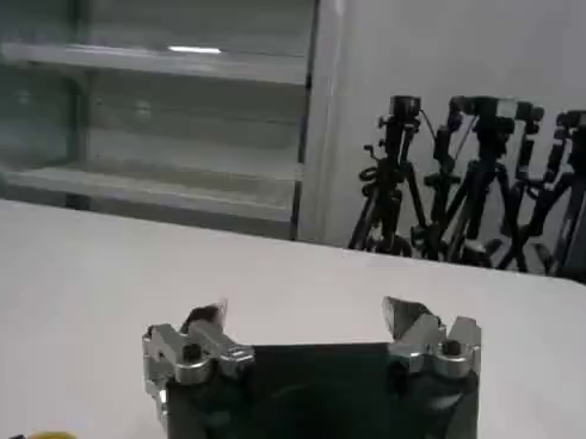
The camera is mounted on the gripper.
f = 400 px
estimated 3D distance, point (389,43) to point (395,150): 58.0 cm
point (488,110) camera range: 108.1 cm
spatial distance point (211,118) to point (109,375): 124.9 cm
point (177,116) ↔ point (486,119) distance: 103.3 cm
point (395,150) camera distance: 109.6 cm
